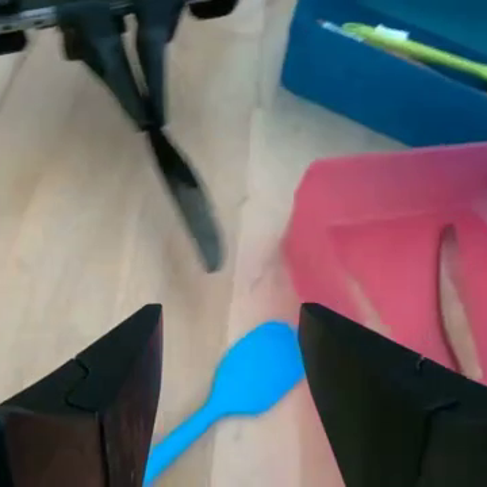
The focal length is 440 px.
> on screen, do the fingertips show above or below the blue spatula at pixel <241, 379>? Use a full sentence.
The fingertips appear above the blue spatula at pixel <241, 379> in the 2D image.
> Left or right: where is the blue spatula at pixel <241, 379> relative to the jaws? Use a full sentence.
Aligning the TCP with the blue spatula at pixel <241, 379> requires a shift to the right.
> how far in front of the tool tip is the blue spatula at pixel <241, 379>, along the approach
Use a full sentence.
Along the tool axis, the blue spatula at pixel <241, 379> sits beyond the tool tip by 109 mm.
